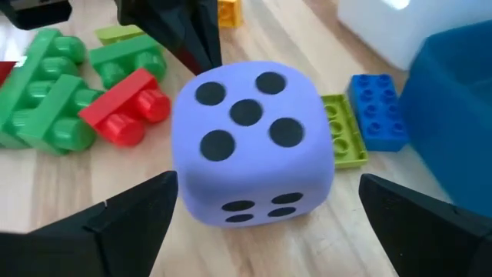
Which one's closer to the fingers, the long green brick at column 117, row 58 or the small green brick at column 349, row 147?
Answer: small green brick
Work out how far the gripper fingertips are from the purple die. Answer in cm. Leave out the unit.
Answer: 1.8
